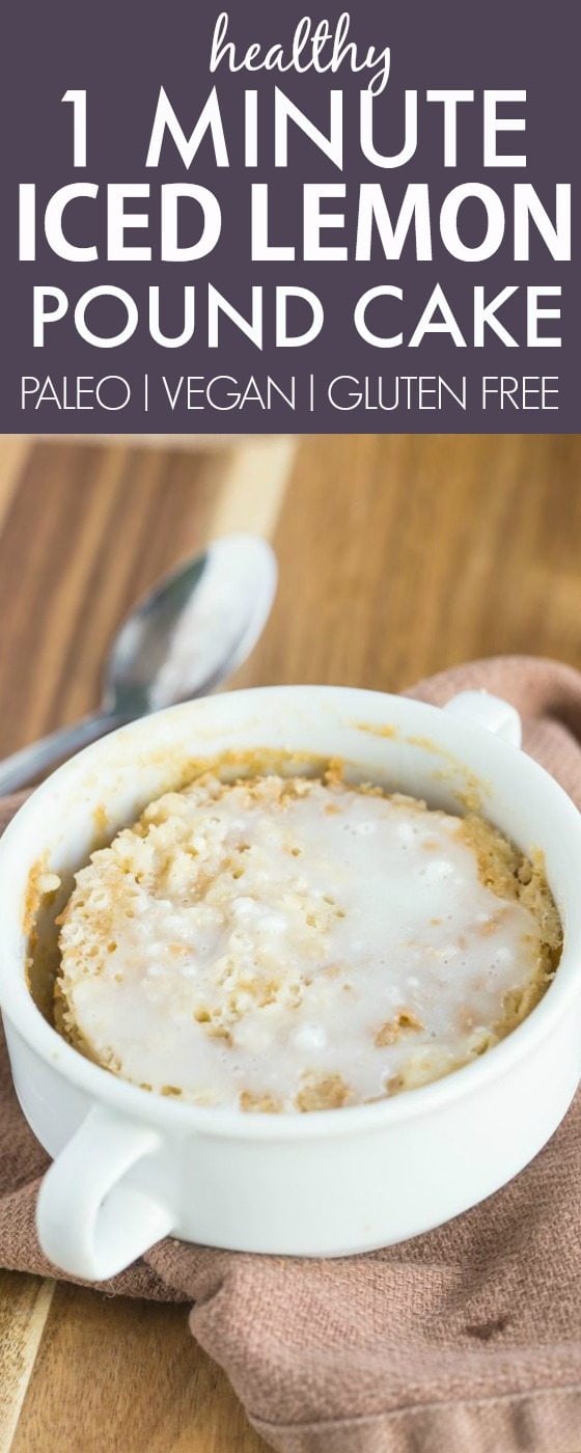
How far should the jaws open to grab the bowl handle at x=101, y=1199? About 2.9 cm
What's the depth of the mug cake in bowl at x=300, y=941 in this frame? About 45.3 cm
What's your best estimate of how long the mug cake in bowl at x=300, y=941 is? About 9.4 cm
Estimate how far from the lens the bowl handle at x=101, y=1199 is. About 40.2 cm
